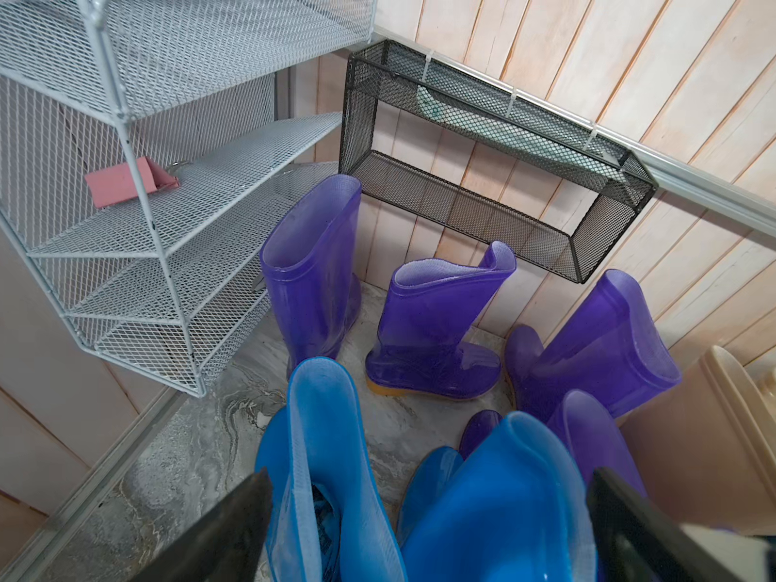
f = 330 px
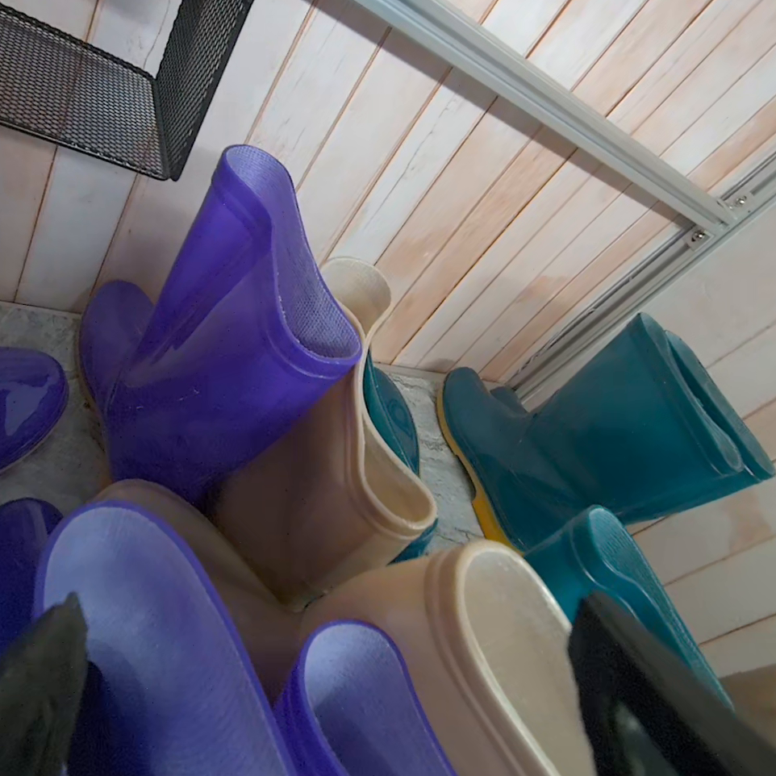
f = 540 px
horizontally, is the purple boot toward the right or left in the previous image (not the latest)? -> Right
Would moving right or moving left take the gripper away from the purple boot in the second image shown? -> Right
